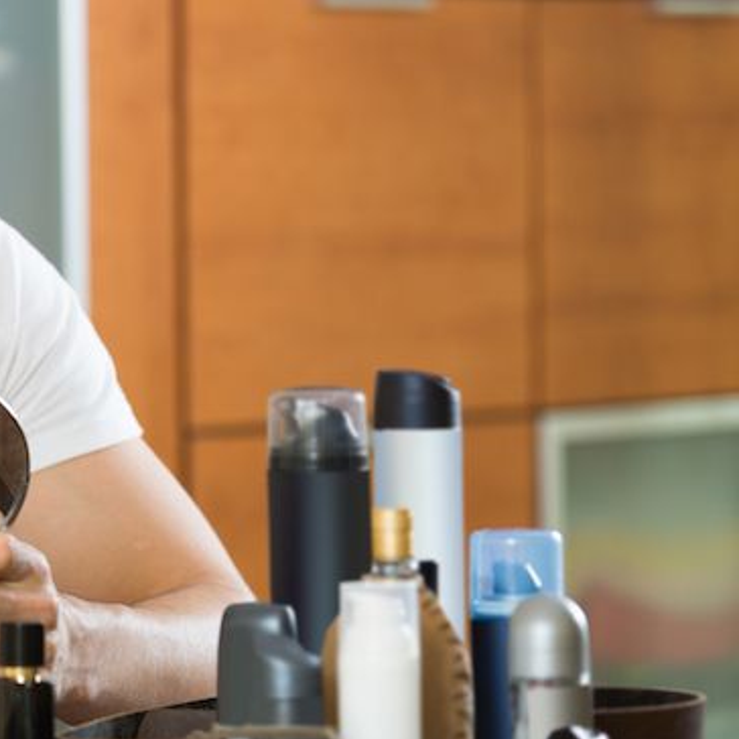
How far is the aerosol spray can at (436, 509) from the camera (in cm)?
185.9
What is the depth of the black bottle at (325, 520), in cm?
182.0
